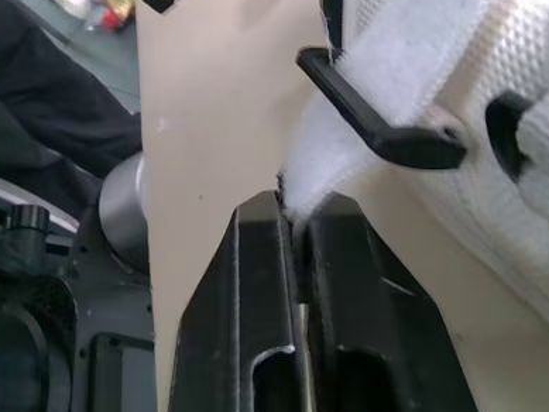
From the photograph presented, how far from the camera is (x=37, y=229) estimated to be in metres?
0.524

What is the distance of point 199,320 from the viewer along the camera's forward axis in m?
0.067

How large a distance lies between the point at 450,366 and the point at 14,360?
8.67 inches

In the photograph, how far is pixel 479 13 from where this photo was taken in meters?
0.062

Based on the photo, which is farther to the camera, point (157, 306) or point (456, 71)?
point (157, 306)

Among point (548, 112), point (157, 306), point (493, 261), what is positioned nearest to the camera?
point (548, 112)

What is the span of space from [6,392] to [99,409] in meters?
0.042

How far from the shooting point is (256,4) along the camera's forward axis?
0.179 metres

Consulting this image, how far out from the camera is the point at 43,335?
256 mm

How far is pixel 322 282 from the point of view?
70 mm

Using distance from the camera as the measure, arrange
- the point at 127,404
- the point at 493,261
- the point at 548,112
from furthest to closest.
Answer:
1. the point at 127,404
2. the point at 493,261
3. the point at 548,112

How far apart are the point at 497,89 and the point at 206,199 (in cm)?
11.2

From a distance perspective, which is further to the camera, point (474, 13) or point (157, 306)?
point (157, 306)

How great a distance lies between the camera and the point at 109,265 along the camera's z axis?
33.3cm

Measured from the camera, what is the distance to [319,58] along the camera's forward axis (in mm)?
82

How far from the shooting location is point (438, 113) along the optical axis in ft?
0.224

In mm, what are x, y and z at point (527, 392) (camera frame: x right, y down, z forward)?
(43, 32, 98)

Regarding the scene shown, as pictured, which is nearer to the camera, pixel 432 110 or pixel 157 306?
pixel 432 110

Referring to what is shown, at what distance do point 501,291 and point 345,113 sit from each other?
51mm

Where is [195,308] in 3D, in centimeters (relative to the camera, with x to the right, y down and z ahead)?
(-1.0, 1.3, 6.9)

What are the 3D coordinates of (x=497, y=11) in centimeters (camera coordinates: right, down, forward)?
(2.5, -2.2, 6.1)

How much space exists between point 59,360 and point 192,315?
0.695 feet
